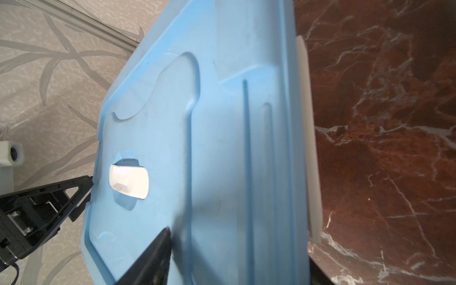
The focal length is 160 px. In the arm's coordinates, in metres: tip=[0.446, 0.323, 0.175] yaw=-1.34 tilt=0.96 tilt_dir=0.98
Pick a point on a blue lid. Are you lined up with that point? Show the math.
Blue lid: at (201, 119)
Where the gripper would land, going straight down: (220, 235)
Error right in the image ≈ 0.005 m (as if seen from straight overhead; perspective puts the point's pixel left of the landing spot)
Error up in the image ≈ 0.061 m
Image right, in the arm's axes = (cos(yaw), sin(yaw)) = (cos(-1.34), sin(-1.34)) = (0.229, -0.973)
Image up, in the arm's axes = (-sin(yaw), cos(yaw)) = (0.973, 0.229)
Move = error right × image right + error up × image up = 0.005 × (0.229, -0.973) + 0.061 × (0.973, 0.229) = (0.060, 0.009) m
Goal = tip + move = (0.446, 0.323) + (0.060, 0.009) = (0.506, 0.332) m
Distance to move = √(0.060² + 0.009²) = 0.061 m
Lined up (within 0.02 m)? 0.061 ≥ 0.02, so no
